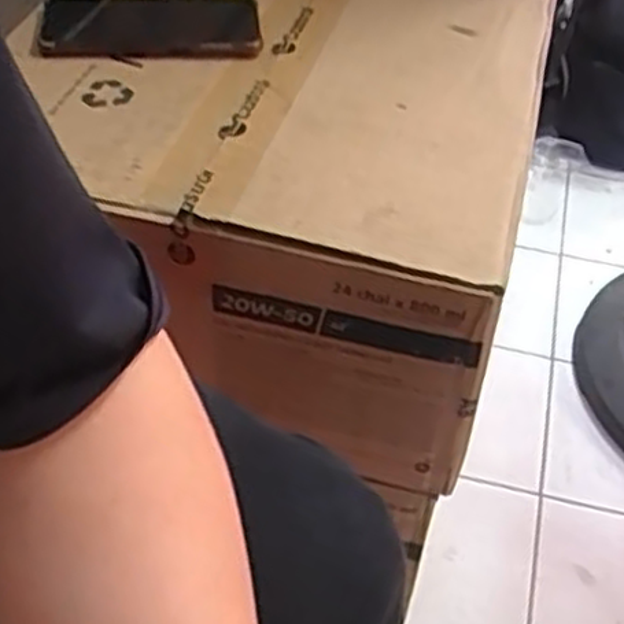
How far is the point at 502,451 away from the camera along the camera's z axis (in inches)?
40.35

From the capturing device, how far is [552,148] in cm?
135.4

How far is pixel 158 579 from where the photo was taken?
0.935ft

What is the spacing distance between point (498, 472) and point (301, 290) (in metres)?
0.520

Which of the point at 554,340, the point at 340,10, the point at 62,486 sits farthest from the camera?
the point at 554,340

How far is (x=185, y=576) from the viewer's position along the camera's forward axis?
288 mm

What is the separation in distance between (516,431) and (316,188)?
0.566 m

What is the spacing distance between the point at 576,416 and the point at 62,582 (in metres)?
0.884

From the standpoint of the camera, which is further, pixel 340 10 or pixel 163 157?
pixel 340 10

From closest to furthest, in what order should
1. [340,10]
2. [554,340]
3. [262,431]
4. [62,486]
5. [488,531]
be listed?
[62,486] → [262,431] → [340,10] → [488,531] → [554,340]

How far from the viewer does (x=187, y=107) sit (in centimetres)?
65.3

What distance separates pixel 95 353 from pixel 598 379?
2.966ft

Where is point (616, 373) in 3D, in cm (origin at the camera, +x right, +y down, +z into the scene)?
(36.3, 7.4, 108.0)

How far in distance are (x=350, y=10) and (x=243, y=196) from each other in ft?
0.909

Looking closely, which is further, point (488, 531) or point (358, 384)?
point (488, 531)

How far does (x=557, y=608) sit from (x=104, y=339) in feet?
2.431

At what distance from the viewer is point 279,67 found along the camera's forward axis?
27.08 inches

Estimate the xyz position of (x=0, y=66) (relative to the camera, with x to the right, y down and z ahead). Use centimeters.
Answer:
(-8.3, -6.5, 24.6)

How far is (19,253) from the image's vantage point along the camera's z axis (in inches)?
10.40

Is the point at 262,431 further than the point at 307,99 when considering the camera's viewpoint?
No

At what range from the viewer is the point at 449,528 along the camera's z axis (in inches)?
37.43

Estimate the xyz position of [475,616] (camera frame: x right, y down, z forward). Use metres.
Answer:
(0.157, 0.292, 0.887)

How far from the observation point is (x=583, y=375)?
1102 millimetres
